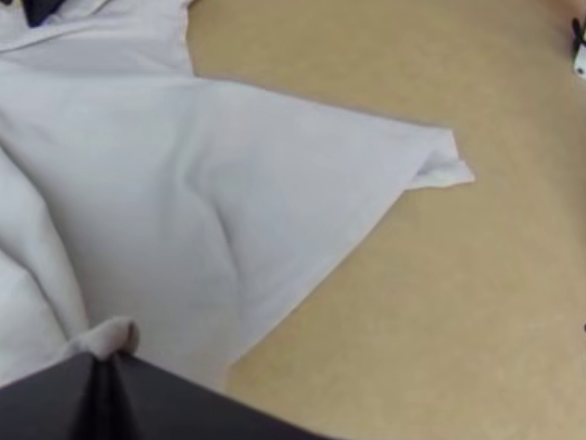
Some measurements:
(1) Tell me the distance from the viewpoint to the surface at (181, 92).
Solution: That's 44 centimeters.
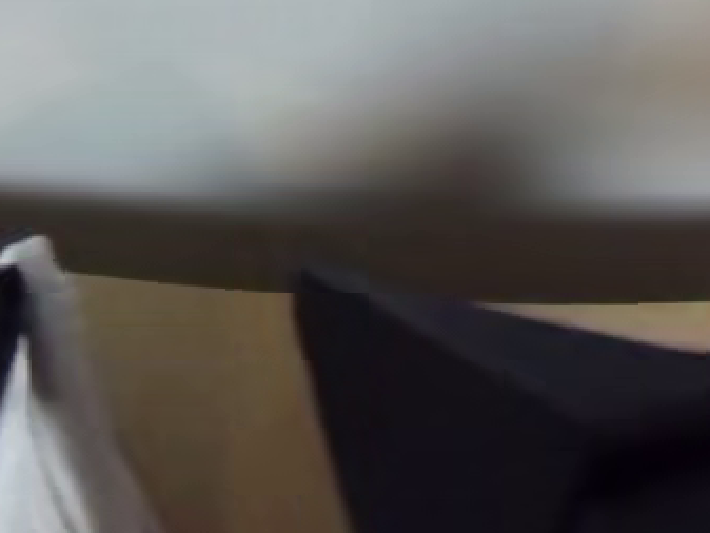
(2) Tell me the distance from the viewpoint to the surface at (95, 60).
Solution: That's 17 centimeters.
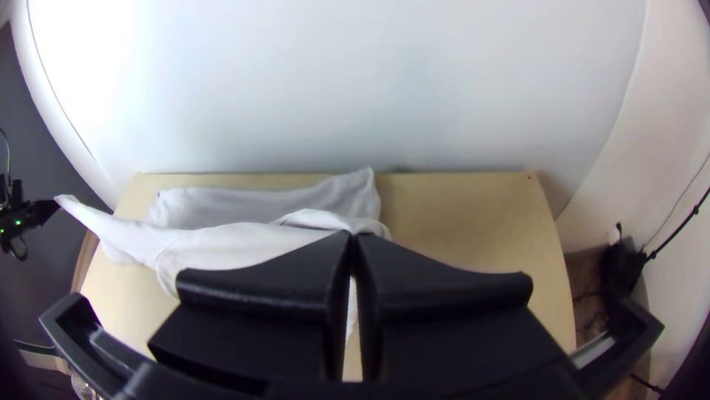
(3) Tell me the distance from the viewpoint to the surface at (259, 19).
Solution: That's 34 centimeters.
